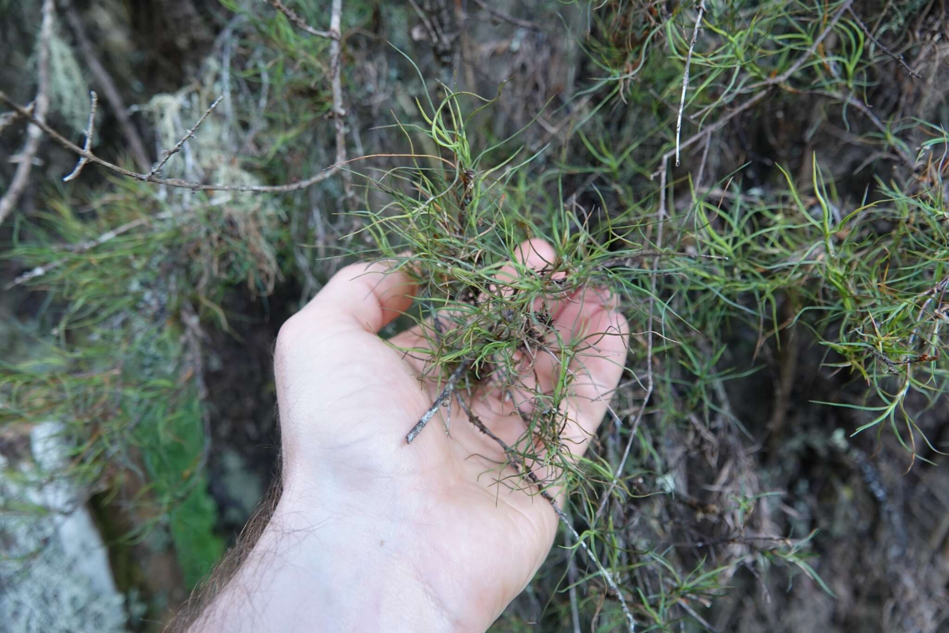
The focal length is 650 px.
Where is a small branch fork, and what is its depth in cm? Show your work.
Location: (87, 137)
Opposite edges: (74, 178), (95, 91)
Size in the image = √((95 − 74)² + (178 − 91)²) = 89 px
Physical size ≈ 4.2 cm
Distance = focal length × physical size / size in the image = 650 × 4.2 / 89 = 30.7 cm
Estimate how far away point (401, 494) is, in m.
0.418
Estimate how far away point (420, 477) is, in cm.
42.2
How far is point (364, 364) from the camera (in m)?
0.427
